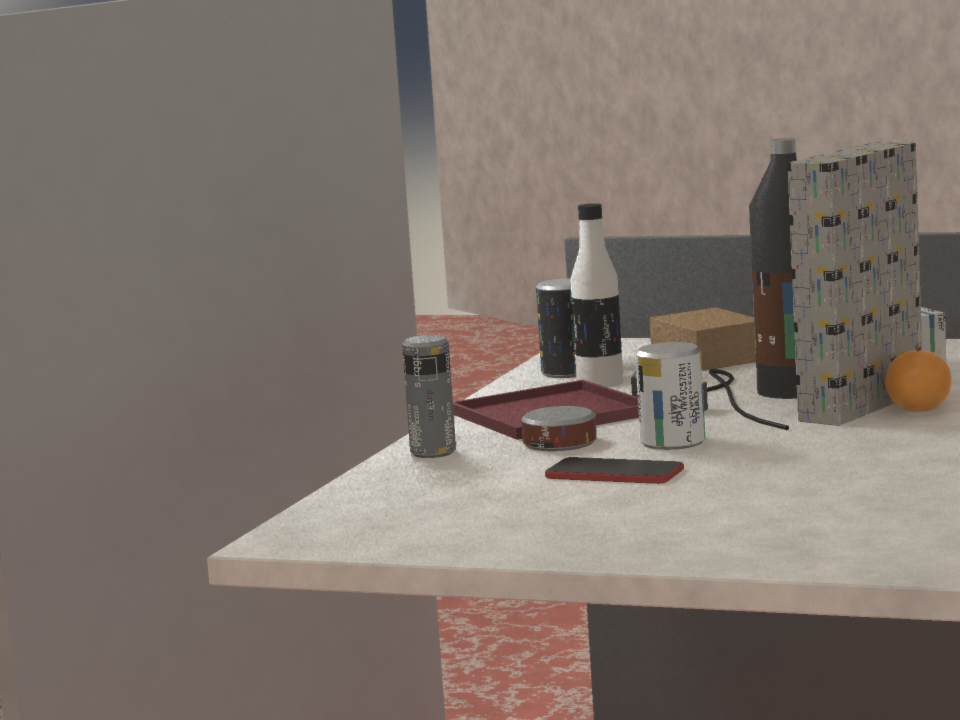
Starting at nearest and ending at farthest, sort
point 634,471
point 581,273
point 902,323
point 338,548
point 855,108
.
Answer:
point 338,548, point 634,471, point 902,323, point 581,273, point 855,108

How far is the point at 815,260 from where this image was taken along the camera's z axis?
2.577m

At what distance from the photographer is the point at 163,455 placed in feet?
8.628

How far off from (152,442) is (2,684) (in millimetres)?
372

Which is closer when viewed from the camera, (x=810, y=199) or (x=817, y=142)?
(x=810, y=199)

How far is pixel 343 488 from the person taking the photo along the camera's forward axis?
8.108ft

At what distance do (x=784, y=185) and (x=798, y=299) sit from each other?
0.596 ft

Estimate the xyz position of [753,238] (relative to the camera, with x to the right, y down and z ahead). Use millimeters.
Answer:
(331, -147, 2748)

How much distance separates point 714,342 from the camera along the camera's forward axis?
9.684ft

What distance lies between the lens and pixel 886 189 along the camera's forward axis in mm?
2641

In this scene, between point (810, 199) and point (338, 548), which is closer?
point (338, 548)

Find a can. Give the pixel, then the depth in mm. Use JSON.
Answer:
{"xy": [559, 428], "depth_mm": 2563}

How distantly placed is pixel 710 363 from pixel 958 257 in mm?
398

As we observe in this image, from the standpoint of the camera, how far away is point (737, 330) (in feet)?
9.721

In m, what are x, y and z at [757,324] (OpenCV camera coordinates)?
(0.339, -0.043, 2.768)

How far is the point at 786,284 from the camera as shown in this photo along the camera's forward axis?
2.728m

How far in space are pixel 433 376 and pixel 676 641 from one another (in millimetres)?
942

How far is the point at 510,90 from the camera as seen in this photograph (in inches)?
287.88
